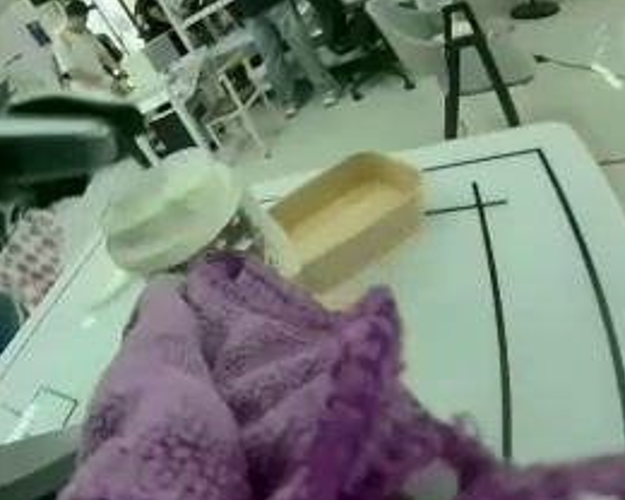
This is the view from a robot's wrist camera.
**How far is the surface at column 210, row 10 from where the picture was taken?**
290.6cm.

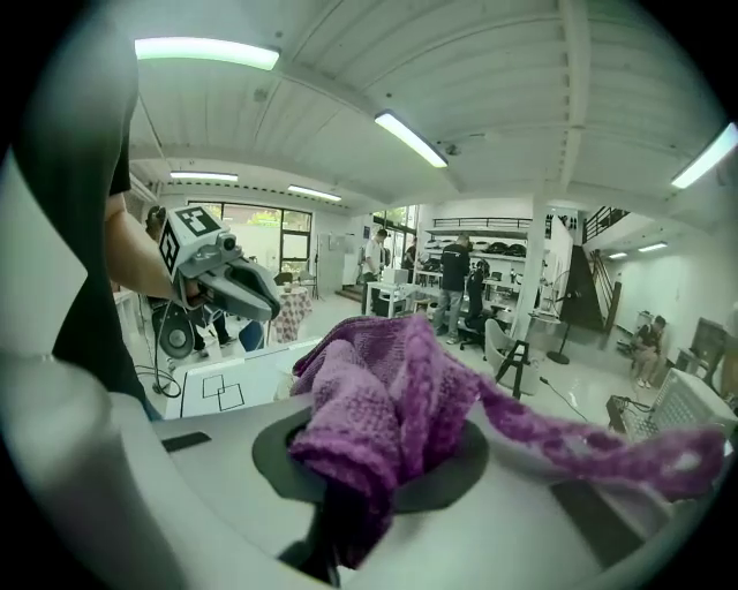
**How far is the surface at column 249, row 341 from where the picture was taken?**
98.4cm.

